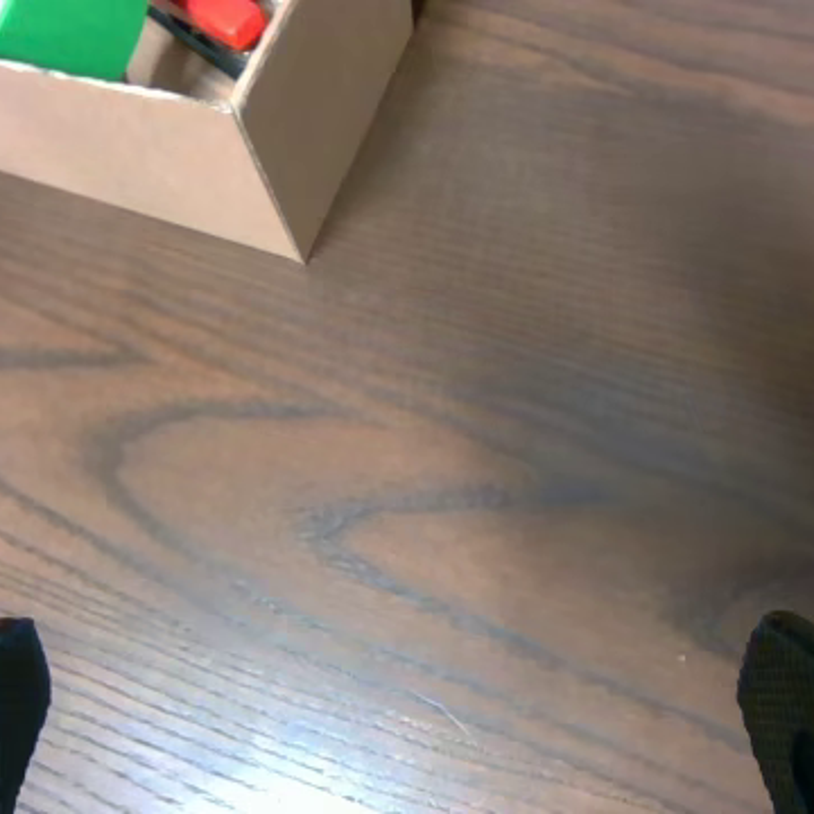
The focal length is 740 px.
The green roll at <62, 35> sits 0.29 m from the gripper's fingertips.
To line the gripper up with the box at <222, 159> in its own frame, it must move 0.04 m up.
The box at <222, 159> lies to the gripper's left.
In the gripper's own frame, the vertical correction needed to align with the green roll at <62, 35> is 0.08 m up.
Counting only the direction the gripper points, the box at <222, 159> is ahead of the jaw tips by 0.20 m.
